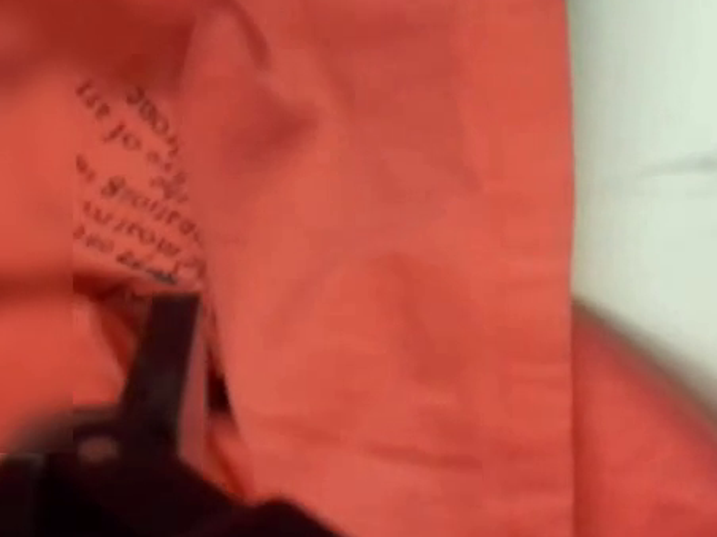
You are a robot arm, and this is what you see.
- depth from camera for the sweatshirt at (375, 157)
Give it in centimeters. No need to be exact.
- 26 centimeters from the camera.
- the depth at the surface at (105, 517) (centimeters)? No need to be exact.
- 11 centimeters.
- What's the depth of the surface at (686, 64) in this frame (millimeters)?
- Estimated at 272 millimeters.
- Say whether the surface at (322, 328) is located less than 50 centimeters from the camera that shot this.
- Yes
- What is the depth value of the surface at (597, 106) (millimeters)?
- Depth: 283 millimeters.
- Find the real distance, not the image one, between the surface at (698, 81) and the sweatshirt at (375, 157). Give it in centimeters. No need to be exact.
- About 8 centimeters apart.
